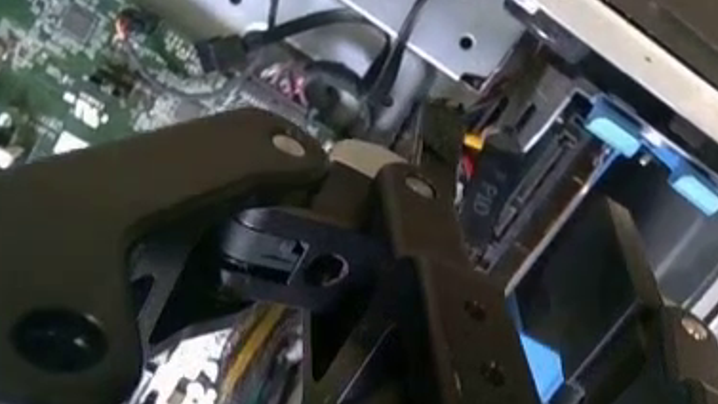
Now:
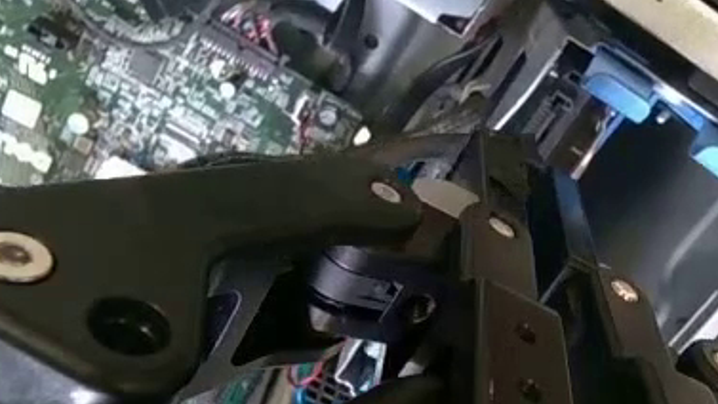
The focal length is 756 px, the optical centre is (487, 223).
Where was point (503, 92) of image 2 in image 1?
[517, 134]
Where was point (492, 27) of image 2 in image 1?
[502, 86]
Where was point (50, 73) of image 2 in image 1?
[102, 118]
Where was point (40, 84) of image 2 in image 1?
[92, 127]
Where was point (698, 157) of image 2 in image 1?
[675, 185]
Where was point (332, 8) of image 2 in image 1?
[360, 70]
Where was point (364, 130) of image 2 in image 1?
hidden
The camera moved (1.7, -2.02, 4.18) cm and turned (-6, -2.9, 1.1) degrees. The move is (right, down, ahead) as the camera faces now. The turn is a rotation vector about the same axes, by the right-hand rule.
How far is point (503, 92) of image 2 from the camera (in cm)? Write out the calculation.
Match in image 1: (517, 134)
Lens distortion: small
Without the rotation = (517, 134) rotated by (6, 2.9, -1.1) degrees = (554, 51)
Disparity in x = 554 − 503 = 51 px
Pixels from centre = 554 − 487 = 67 px
Depth = (focal length × move right − pixels from centre × move ahead) ÷ disparity = (756 × 1.7 − 67 × 4.18) ÷ 51 = (1285.2 − 280.06) ÷ 51 = 1005.14 ÷ 51 = 19.7 cm
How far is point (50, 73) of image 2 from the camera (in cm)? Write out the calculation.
Match in image 1: (102, 118)
Lens distortion: small
Without the rotation = (102, 118) rotated by (6, 2.9, -1.1) degrees = (139, 46)
Disparity in x = 139 − 50 = 89 px
Pixels from centre = 139 − 487 = -348 px
Depth = (focal length × move right − pixels from centre × move ahead) ÷ disparity = (756 × 1.7 − (-348) × 4.18) ÷ 89 = (1285.2 − (-1454.64)) ÷ 89 = 2739.84 ÷ 89 = 30.8 cm
